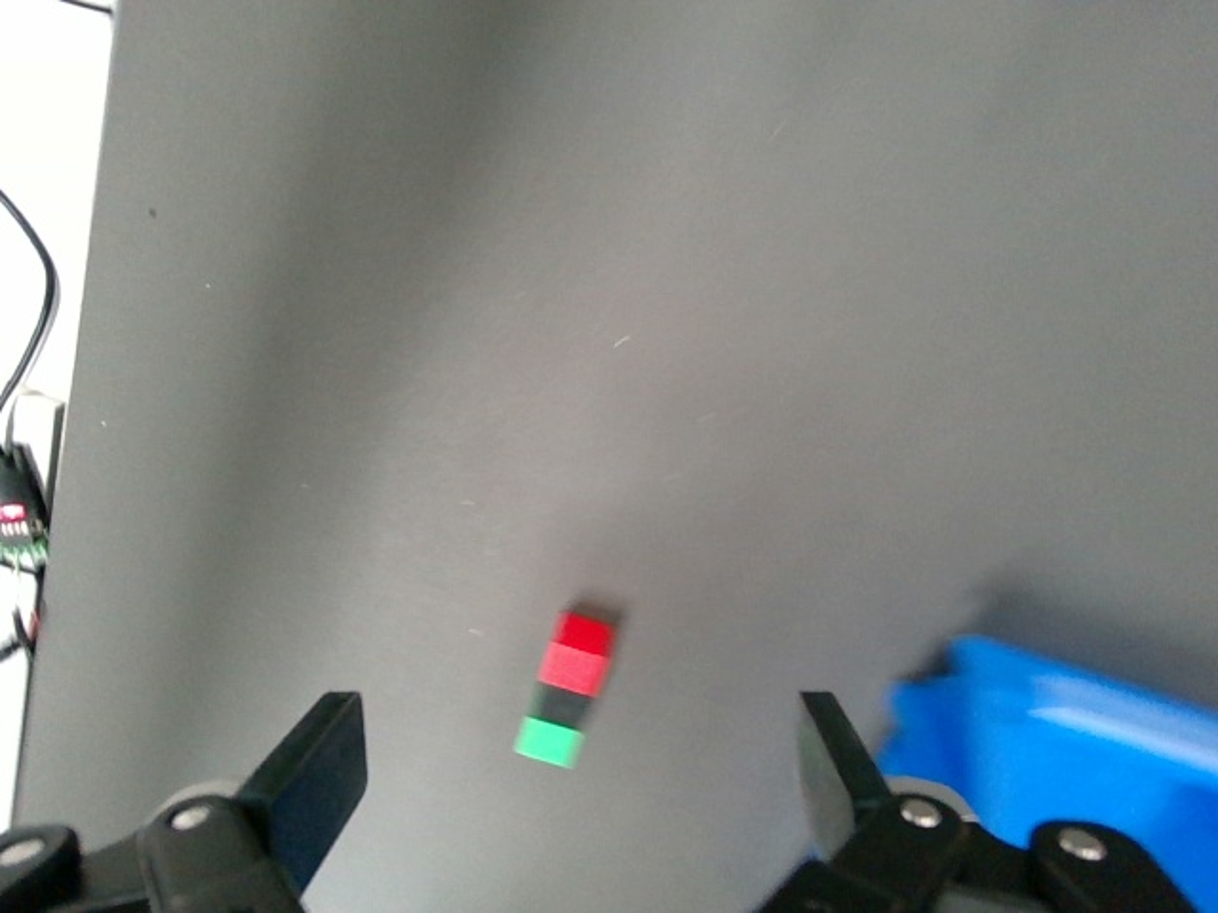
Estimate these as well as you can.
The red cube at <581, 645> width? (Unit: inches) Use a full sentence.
To grasp the red cube at <581, 645>, the gripper must open about 1.6 inches.
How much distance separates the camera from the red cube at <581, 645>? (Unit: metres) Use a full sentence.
Along the camera's viewing axis, the red cube at <581, 645> is 0.486 metres out.
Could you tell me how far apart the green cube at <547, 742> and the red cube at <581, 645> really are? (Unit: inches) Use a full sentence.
The real-world distance between the green cube at <547, 742> and the red cube at <581, 645> is approximately 3.1 inches.
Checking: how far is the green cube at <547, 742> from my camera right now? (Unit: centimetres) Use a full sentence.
The distance between the lens and the green cube at <547, 742> is 50.7 centimetres.
